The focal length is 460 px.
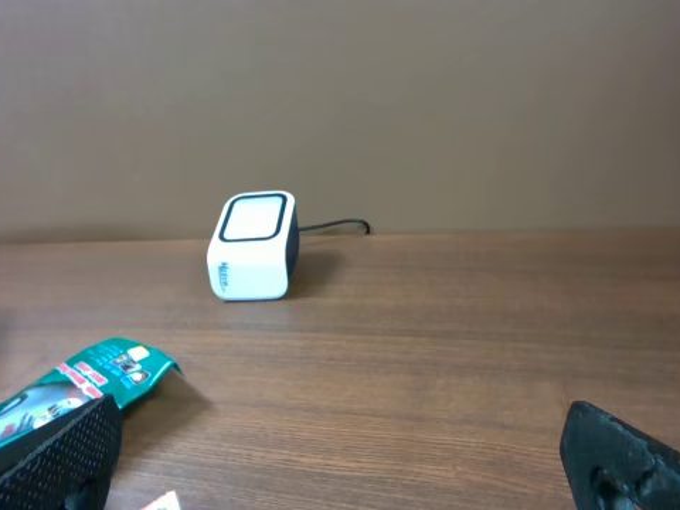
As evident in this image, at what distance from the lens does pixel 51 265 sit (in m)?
0.681

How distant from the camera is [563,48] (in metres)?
0.492

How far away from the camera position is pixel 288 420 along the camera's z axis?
1.141 feet

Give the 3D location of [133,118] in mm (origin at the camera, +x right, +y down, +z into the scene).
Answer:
(-286, -190, 635)

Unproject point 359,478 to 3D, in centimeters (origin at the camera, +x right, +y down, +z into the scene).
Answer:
(1.2, 14.3, 29.5)

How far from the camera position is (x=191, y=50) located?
0.574 metres

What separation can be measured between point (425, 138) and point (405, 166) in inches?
1.73

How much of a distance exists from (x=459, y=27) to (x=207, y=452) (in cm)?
48.5

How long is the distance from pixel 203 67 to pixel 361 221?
28.7 centimetres

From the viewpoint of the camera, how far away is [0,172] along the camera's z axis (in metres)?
0.727

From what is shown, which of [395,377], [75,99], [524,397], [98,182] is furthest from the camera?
[98,182]

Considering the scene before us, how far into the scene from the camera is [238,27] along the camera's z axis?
54.9 cm

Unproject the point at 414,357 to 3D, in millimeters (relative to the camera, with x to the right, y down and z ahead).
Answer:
(64, 89, 396)

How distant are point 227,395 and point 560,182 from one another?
0.455 m

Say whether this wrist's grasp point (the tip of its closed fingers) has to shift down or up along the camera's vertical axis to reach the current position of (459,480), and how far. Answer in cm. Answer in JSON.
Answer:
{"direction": "down", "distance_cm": 10.6}

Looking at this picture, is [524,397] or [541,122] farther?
[541,122]

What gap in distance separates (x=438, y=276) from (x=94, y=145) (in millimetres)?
527

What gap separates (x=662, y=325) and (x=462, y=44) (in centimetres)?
34.9

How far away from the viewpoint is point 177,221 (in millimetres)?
702

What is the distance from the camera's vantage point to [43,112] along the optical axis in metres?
0.660

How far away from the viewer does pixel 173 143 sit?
0.642 metres

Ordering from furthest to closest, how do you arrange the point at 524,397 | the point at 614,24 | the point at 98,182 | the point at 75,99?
the point at 98,182 → the point at 75,99 → the point at 614,24 → the point at 524,397

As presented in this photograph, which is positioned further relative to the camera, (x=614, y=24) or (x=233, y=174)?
(x=233, y=174)

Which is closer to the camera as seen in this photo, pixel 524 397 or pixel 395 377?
pixel 524 397

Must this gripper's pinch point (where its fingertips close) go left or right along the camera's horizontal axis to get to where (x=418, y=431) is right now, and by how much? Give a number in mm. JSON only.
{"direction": "right", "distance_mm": 55}

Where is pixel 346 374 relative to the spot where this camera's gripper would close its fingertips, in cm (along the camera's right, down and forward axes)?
(0.5, 6.6, 29.3)

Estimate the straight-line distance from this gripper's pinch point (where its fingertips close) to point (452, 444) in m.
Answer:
0.247
